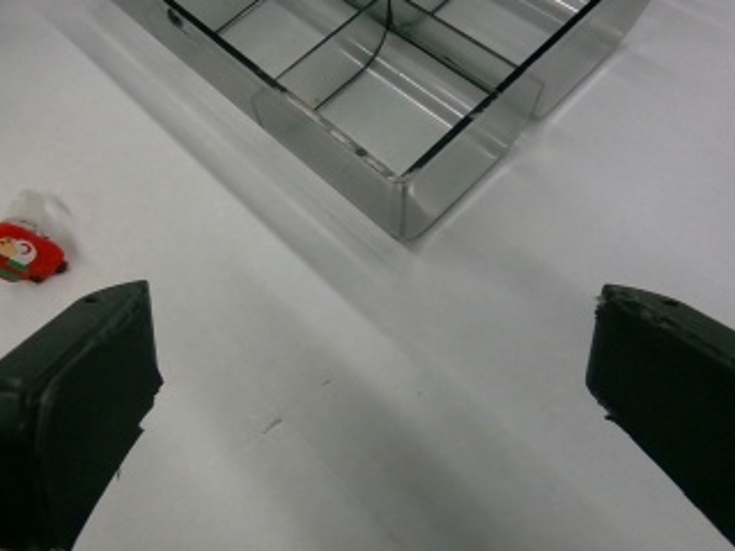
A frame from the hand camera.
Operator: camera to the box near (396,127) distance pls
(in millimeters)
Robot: I'd estimate 173 mm.
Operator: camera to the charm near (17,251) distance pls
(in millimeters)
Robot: I'd estimate 144 mm.
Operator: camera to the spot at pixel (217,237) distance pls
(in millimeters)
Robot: I'd estimate 161 mm.
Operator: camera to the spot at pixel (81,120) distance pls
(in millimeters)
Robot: I'd estimate 183 mm.
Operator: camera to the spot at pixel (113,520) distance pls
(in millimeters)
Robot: I'd estimate 130 mm.
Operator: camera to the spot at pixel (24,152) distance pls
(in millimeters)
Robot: I'd estimate 179 mm.
